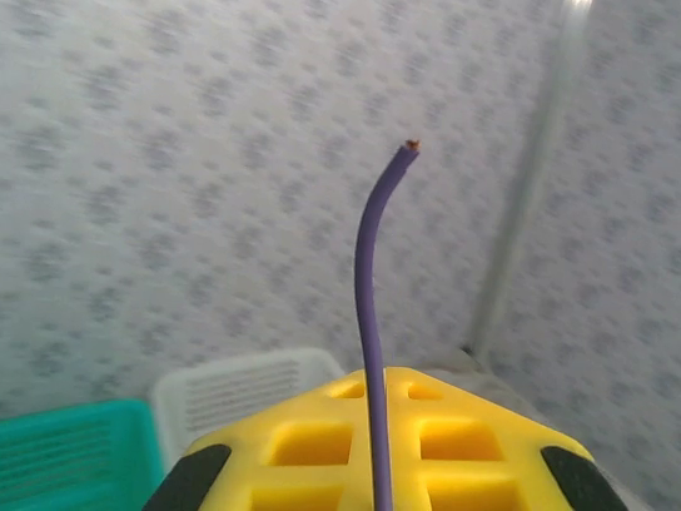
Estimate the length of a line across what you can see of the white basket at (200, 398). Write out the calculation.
Actual size: about 24.3 cm
Edges: (158, 427), (304, 348)
Size in pixels = sqrt((304 - 158)^2 + (427 - 348)^2) = 166 px
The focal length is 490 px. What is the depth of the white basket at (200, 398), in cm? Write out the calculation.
Depth = focal length * actual size / size in pixels = 490 * 24.3 / 166 = 71.7 cm
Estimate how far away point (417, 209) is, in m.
0.842
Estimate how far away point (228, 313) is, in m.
0.700
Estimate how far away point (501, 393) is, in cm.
93.6
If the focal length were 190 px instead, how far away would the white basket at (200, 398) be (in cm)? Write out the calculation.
Depth = focal length * actual size / size in pixels = 190 * 24.3 / 166 = 27.8 cm
